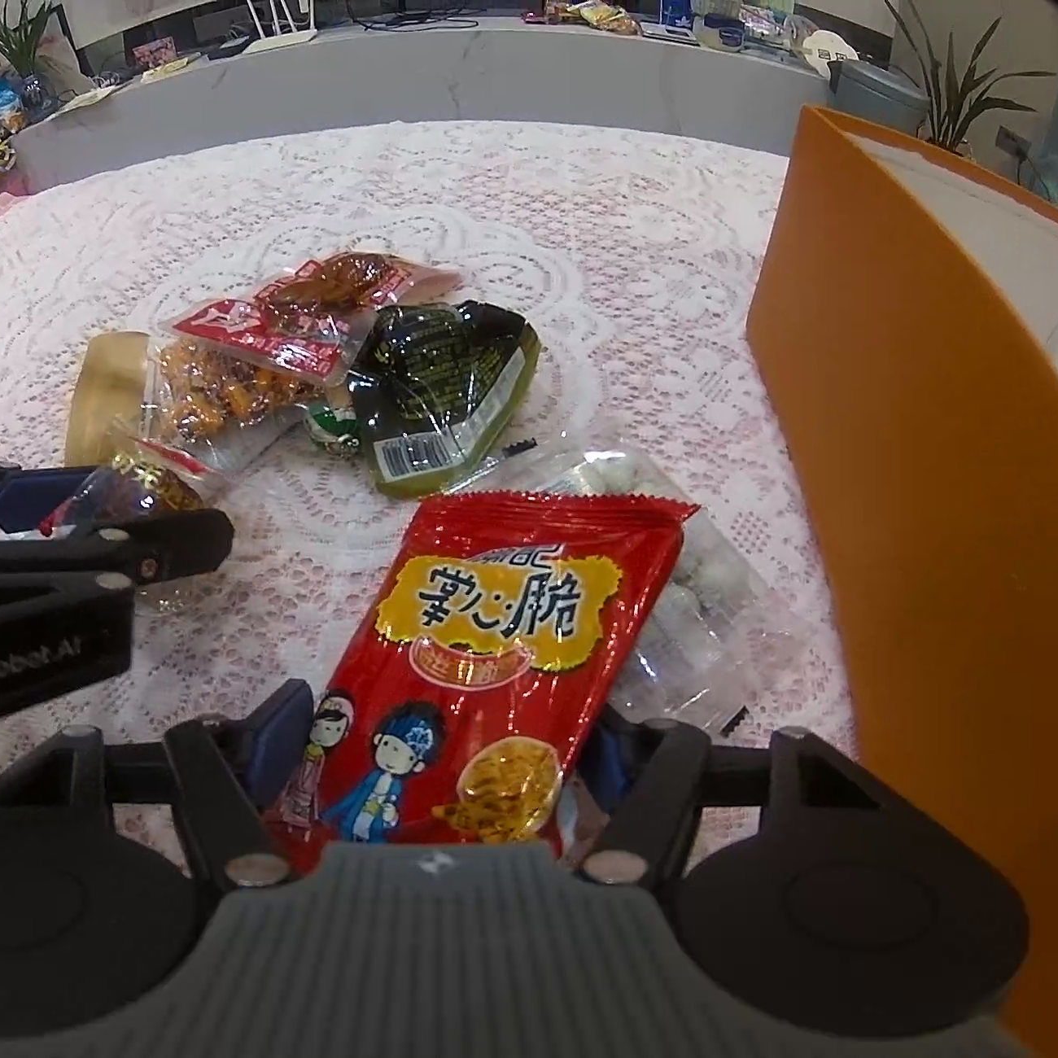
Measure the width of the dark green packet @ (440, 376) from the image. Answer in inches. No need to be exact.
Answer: 2 in
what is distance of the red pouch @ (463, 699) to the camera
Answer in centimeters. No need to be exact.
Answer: 12 cm
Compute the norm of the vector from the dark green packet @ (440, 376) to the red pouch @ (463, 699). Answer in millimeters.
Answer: 134 mm
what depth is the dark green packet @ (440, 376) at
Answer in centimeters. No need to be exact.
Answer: 22 cm
